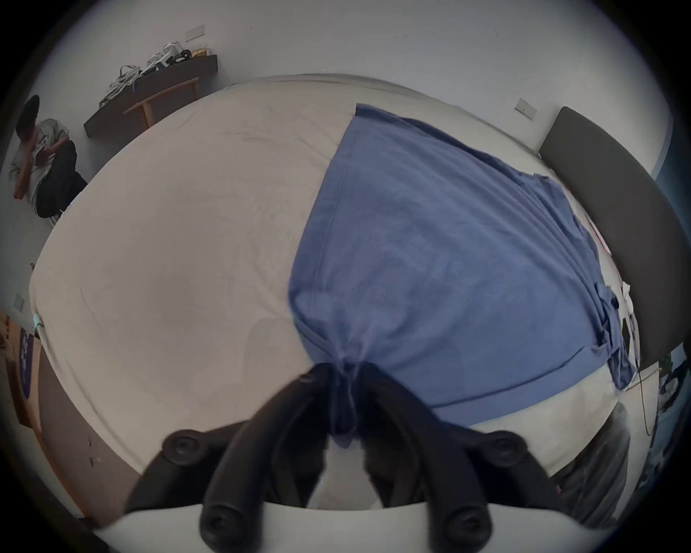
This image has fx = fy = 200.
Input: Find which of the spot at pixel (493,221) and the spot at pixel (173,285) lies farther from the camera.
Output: the spot at pixel (493,221)
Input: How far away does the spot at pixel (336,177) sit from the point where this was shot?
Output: 19.5 centimeters
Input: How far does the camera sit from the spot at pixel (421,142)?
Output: 28.2 centimeters
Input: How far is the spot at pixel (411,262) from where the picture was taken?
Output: 17.4 centimeters
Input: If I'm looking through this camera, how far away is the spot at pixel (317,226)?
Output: 16.6 centimeters
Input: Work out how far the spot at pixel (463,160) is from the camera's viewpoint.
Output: 30.5 centimeters
